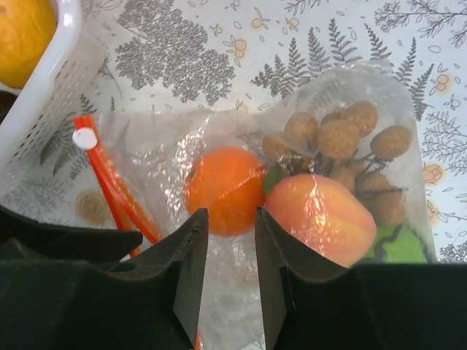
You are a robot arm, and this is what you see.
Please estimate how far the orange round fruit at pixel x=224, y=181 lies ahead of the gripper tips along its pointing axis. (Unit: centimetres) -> about 5.8 cm
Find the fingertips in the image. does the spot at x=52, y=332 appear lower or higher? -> lower
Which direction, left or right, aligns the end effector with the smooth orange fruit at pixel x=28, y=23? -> left
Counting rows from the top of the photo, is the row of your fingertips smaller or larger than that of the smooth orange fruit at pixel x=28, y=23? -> larger
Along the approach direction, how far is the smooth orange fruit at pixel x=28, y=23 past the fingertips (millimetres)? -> about 166 mm
